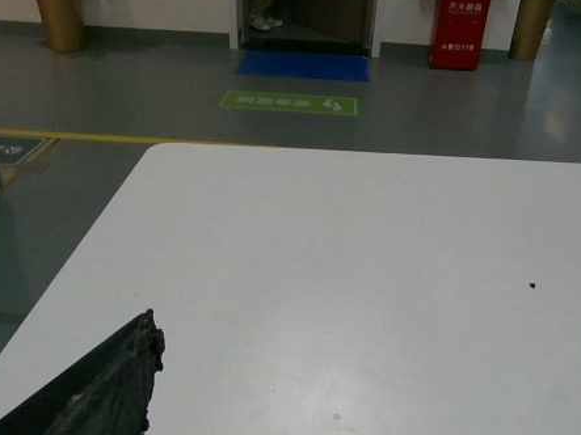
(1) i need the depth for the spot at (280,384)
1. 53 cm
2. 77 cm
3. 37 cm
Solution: 3
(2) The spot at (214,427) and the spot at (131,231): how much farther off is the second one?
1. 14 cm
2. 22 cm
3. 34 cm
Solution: 2
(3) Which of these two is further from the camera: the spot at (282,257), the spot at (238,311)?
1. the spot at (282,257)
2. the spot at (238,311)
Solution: 1
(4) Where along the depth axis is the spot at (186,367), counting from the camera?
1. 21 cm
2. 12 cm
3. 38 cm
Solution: 3
